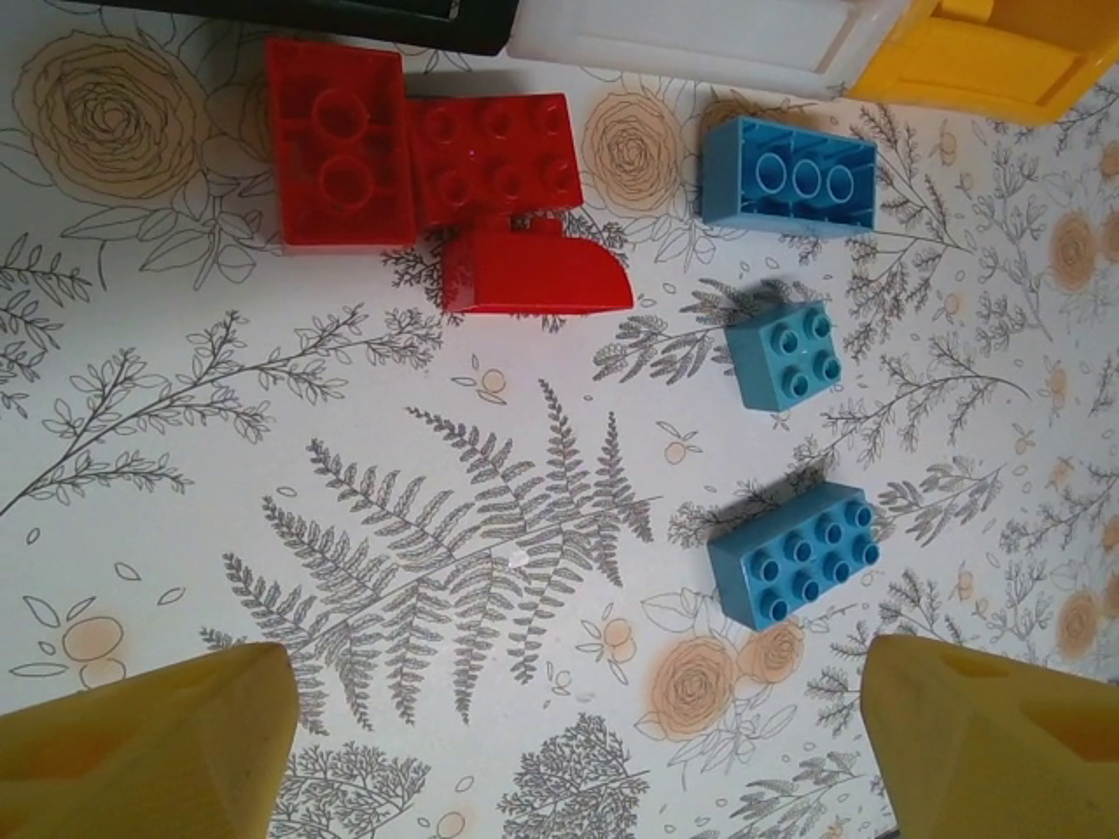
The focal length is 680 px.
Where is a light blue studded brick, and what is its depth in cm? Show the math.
Location: (782, 350)
Opposite edges: (734, 371), (832, 344)
Span in pixels = √((832 - 734)² + (371 - 344)²) = 102 px
Actual span ≈ 3.7 cm
Distance from the camera = focal length · actual span / span in pixels = 680 · 3.7 / 102 = 24.7 cm
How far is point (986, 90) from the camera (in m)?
0.254
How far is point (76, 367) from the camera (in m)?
0.165
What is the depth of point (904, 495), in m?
0.301
